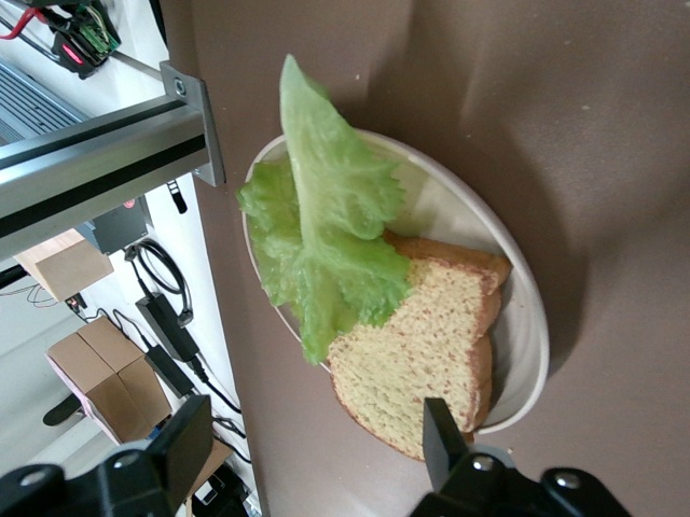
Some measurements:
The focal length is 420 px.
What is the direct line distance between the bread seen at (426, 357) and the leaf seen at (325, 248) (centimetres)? ~8.0 centimetres
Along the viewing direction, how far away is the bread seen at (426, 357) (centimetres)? ~21.8 centimetres
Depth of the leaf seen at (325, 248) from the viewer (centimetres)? ~19.4 centimetres
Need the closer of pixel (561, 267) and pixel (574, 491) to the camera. pixel (574, 491)
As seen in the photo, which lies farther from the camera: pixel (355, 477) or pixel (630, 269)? pixel (355, 477)
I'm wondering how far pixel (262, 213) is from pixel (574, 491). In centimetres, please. ~17.9 centimetres
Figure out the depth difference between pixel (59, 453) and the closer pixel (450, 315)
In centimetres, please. ~210.1 centimetres
